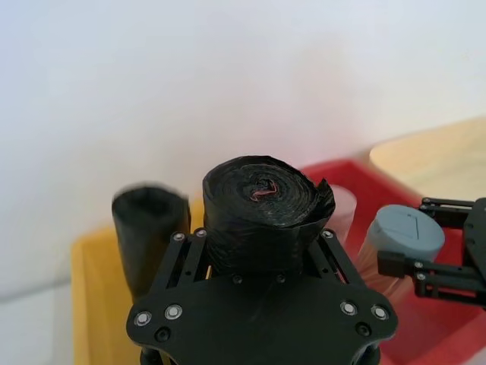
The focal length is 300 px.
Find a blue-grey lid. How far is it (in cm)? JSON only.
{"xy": [402, 230], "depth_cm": 20.0}
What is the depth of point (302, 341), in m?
0.097
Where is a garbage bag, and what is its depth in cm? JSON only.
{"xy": [266, 211], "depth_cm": 11.6}
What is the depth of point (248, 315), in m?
0.105
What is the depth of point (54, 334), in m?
0.282
